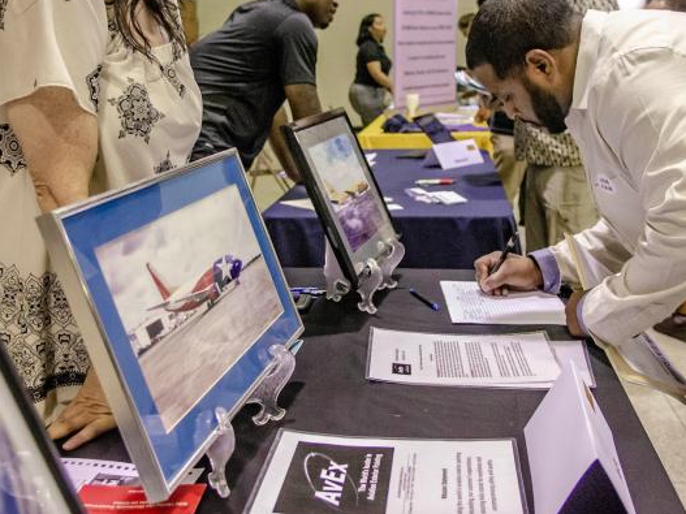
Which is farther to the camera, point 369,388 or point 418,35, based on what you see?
point 418,35

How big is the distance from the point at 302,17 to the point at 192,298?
1778mm

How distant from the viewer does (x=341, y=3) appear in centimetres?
894

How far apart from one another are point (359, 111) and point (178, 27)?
20.0 ft

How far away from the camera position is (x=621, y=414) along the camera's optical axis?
99cm

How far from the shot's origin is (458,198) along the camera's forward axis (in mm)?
2320

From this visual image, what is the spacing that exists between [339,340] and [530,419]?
1.30 ft

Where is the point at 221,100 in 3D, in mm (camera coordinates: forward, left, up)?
(2491, 397, 512)

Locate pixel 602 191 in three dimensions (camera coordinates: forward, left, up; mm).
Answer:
(1344, -448, 114)

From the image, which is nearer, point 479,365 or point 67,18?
point 67,18

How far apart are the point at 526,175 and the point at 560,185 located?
249 mm

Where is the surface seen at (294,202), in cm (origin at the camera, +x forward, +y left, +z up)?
(232, 15, 17)

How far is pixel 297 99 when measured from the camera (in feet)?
8.03

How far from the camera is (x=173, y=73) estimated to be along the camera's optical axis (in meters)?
1.13

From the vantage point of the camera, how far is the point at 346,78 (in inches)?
366

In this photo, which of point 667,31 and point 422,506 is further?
point 667,31

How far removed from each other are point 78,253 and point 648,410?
7.78ft

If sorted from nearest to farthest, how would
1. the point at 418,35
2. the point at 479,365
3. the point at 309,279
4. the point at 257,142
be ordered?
the point at 479,365, the point at 309,279, the point at 257,142, the point at 418,35

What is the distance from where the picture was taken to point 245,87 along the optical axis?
2.50 metres

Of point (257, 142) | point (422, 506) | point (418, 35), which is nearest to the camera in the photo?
point (422, 506)

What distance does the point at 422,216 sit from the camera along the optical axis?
2131mm

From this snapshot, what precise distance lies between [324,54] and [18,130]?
8614 mm

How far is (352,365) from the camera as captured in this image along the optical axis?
1166 millimetres
